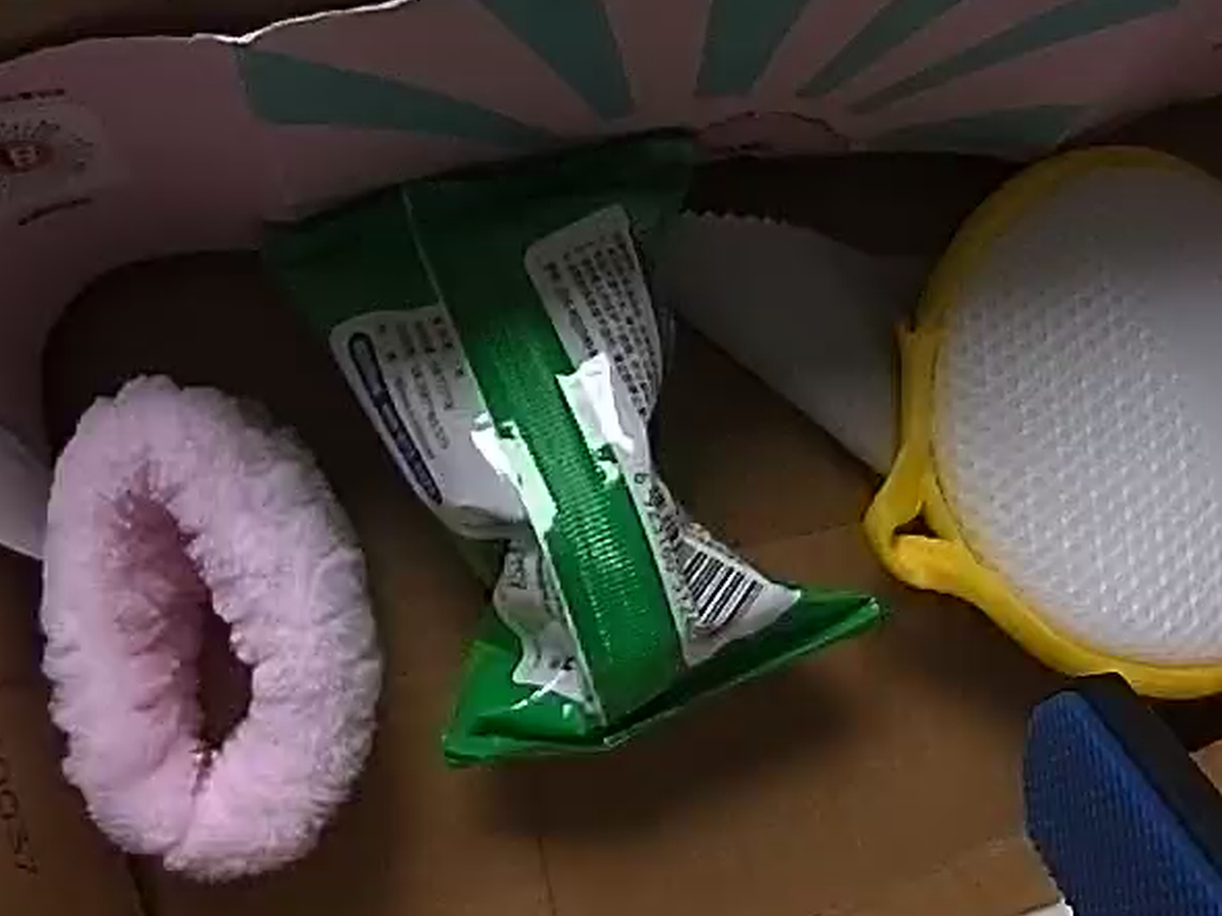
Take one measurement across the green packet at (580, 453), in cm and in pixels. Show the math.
True span ≈ 9.4 cm
Edges: (478, 171), (673, 710)
Span in pixels = √((673 − 478)² + (710 − 171)²) = 573 px
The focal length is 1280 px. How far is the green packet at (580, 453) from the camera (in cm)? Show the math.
Distance = focal length × true span ÷ span in pixels = 1280 × 9.4 ÷ 573 = 21.0 cm
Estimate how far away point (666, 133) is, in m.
0.220
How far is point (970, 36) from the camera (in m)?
0.196
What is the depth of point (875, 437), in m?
0.232
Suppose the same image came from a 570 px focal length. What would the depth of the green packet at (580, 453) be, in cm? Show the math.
Distance = focal length × true span ÷ span in pixels = 570 × 9.4 ÷ 573 = 9.4 cm
